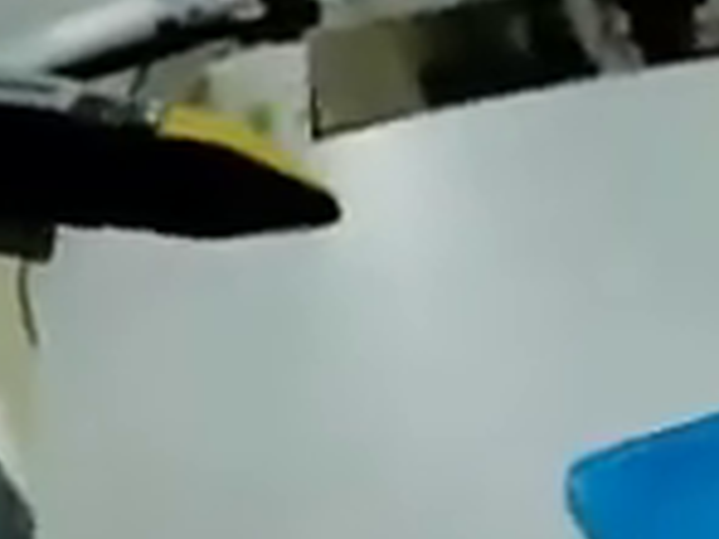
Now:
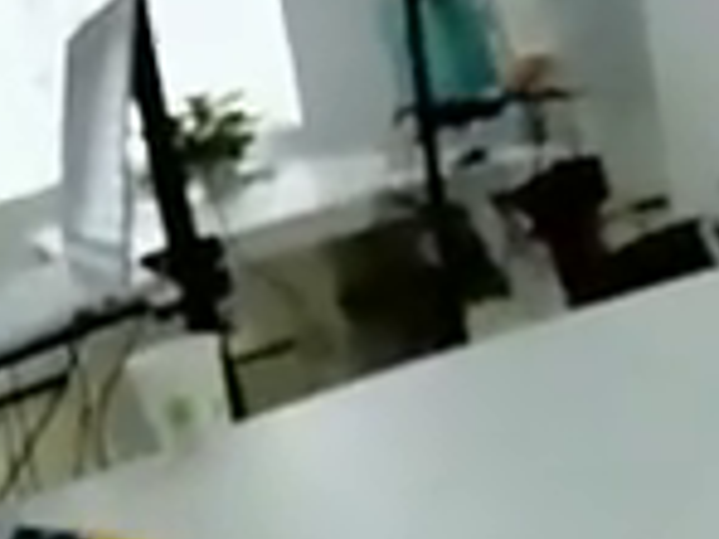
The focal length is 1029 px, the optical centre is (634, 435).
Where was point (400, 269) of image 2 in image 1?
[488, 51]
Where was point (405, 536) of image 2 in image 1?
[495, 238]
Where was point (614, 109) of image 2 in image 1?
out of view
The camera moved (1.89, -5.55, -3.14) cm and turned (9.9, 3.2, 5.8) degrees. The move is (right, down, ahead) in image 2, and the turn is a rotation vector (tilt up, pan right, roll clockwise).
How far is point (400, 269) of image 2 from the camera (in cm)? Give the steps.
Same point in image 1: (488, 51)
Lens distortion: too large to triangulate
Depth by eye ≈ 286.1 cm
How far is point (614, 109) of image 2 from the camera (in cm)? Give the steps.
Same point in image 1: out of view, so can't triangulate
Depth by eye ≈ 483.7 cm
